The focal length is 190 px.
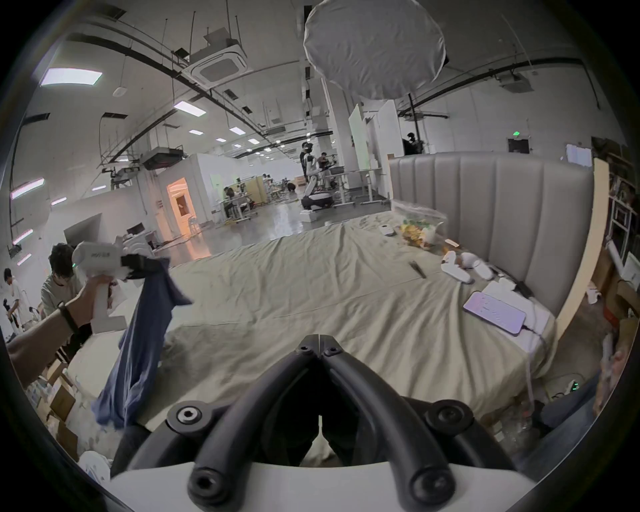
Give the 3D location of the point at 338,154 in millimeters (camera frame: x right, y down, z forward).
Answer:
(579, -3220, 5432)

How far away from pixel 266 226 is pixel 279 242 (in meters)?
3.152

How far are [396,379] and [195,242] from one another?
5716mm

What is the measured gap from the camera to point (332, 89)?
4.488 metres

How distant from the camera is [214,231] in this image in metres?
5.291

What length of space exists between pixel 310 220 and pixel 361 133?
90.38 inches

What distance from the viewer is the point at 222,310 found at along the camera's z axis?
57.8cm

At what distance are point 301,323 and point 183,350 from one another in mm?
373

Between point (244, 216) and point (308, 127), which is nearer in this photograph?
point (244, 216)

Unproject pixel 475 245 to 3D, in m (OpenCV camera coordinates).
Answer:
(0.555, -0.039, 0.527)

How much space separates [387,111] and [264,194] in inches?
218.26

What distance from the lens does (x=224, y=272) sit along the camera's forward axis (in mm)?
865

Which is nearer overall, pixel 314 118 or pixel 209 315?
pixel 209 315

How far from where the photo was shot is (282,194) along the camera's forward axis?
271.43 inches

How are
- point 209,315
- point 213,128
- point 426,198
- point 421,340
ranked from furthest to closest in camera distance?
point 213,128 → point 426,198 → point 209,315 → point 421,340

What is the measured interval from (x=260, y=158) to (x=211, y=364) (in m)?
7.861

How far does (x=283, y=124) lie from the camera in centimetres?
649.6

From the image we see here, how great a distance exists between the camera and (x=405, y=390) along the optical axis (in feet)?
0.834

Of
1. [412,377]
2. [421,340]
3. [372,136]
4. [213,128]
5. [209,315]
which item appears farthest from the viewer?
[213,128]

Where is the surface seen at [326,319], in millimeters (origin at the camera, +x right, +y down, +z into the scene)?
(15, 161, 466)

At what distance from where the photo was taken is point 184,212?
6.233 metres

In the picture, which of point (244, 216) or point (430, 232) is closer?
point (430, 232)

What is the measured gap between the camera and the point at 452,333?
0.324 metres
